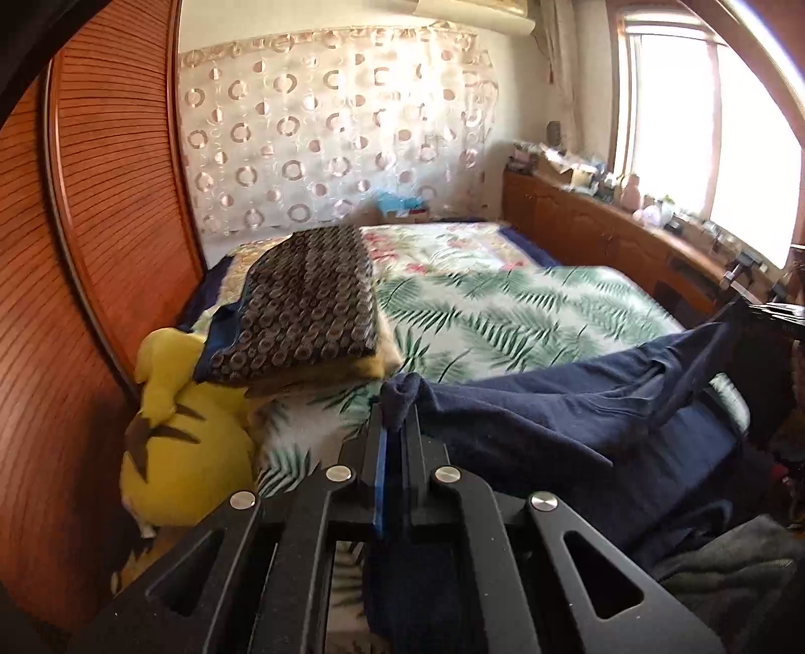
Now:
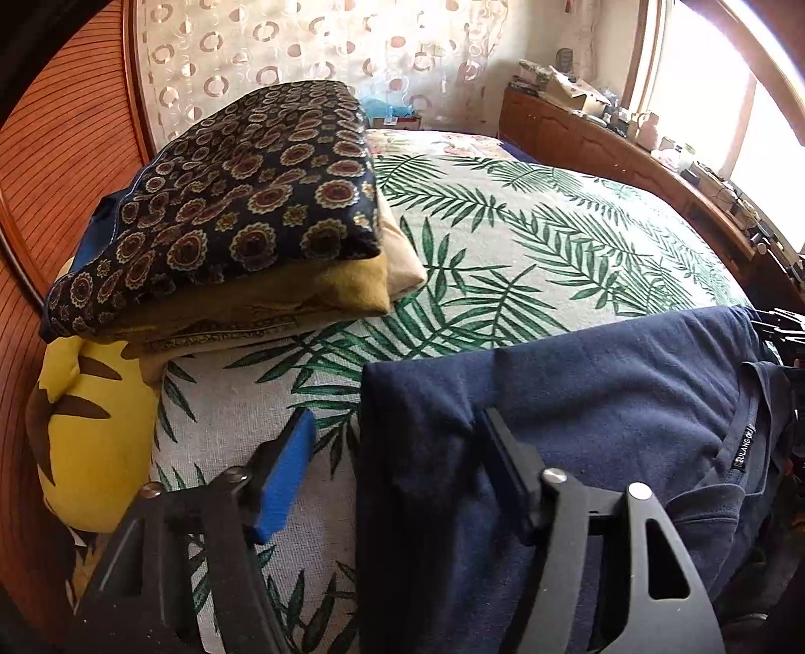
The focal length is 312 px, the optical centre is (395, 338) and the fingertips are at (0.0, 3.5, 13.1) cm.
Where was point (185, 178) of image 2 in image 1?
[274, 303]
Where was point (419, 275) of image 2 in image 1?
[399, 363]
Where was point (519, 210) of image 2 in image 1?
[470, 315]
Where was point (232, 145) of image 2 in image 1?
[298, 285]
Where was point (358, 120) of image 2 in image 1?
[367, 282]
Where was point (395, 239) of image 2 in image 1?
[388, 344]
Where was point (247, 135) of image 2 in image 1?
[308, 282]
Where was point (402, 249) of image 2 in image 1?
[391, 349]
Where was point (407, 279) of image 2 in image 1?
[392, 365]
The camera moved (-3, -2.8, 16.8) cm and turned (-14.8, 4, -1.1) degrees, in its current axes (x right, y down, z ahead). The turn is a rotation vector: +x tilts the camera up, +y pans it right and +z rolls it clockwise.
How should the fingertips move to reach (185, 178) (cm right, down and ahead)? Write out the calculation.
Match in image 1: (274, 303)
Lens distortion: too large to triangulate
Depth ≈ 14.1 cm
Right of the camera ≈ -13.0 cm
Down from the camera ≈ -9.9 cm
Offset = (right, down, depth) − fingertips = (-13.0, -9.9, 14.1) − (0.0, 3.5, 13.1) = (-13.0, -13.4, 1.0) cm
Is that point where the fingertips would close? no
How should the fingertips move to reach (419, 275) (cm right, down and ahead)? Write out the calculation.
Match in image 1: (399, 363)
Lens distortion: small
Without the rotation = (399, 363) rotated by (14.8, -4, 1.1) degrees = (377, 282)
Shift in x = 377 − 419 = -42 px
Pixels from centre = 377 − 395 = -18 px
Depth = (focal length × move right − pixels from centre × move ahead) / shift = (312 × (-3) − (-18) × 16.8) / (-42) = (-936 − (-302.4)) / (-42) = -633.6 / (-42) = 15.1 cm
Right of the camera = (x − centre x) × depth / focal length = (419 − 395) × 15.1 / 312 = 1.2 cm
Down from the camera = (y − centre y) × depth / focal length = (275 − 338) × 15.1 / 312 = -3.0 cm
Offset = (right, down, depth) − fingertips = (1.2, -3.0, 15.1) − (0.0, 3.5, 13.1) = (1.2, -6.5, 2.0) cm
Is that point where the fingertips would close? no
